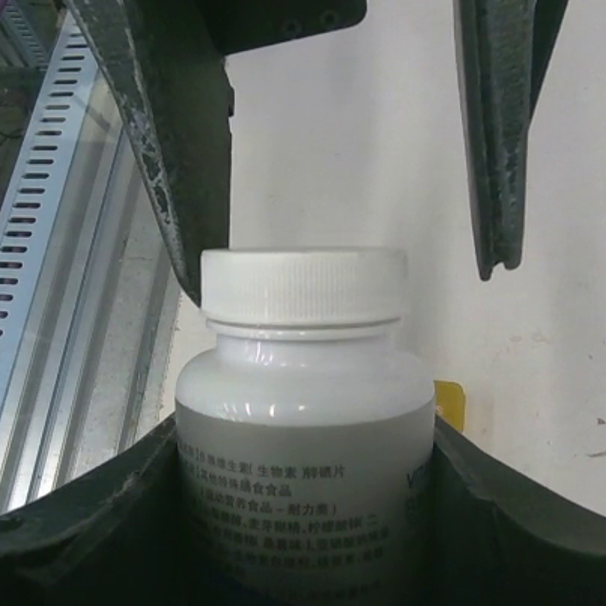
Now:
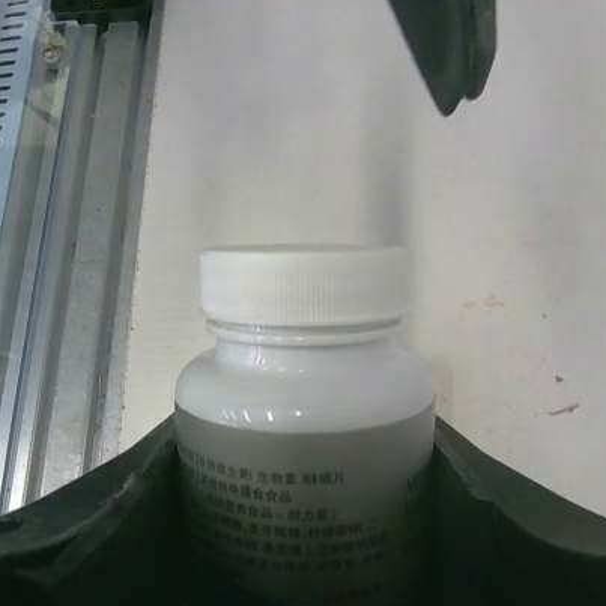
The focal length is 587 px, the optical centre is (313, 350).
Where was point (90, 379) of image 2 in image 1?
[131, 375]
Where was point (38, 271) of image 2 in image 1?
[88, 263]
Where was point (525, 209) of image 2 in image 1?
[578, 249]
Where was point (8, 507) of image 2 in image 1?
[37, 495]
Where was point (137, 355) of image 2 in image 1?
[180, 356]
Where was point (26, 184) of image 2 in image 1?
[84, 176]
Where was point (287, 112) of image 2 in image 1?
[348, 131]
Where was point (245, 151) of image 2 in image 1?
[304, 165]
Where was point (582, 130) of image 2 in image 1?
out of view
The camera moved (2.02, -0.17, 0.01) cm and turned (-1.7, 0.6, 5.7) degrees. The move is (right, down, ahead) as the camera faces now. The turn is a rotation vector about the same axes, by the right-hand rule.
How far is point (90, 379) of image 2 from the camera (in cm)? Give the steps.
Match in image 1: (131, 375)
Lens distortion: small
With the camera's turn undone = (131, 375) rotated by (1.7, -0.6, -5.7) degrees = (127, 376)
Shift in x = 127 - 90 = 37 px
Pixels from centre = 127 - 313 = -186 px
Depth = (focal length * move right - pixels from centre * move ahead) / shift = (587 * 2.02 - (-186) * 0.01) / 37 = (1185.74 - (-1.86)) / 37 = 1187.6 / 37 = 32.1 cm
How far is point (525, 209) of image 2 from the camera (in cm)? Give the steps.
Match in image 1: (578, 249)
Lens distortion: small
With the camera's turn undone = (578, 249) rotated by (1.7, -0.6, -5.7) degrees = (560, 206)
Shift in x = 560 - 525 = 35 px
Pixels from centre = 560 - 313 = 247 px
Depth = (focal length * move right - pixels from centre * move ahead) / shift = (587 * 2.02 - 247 * 0.01) / 35 = (1185.74 - 2.47) / 35 = 1183.27 / 35 = 33.8 cm
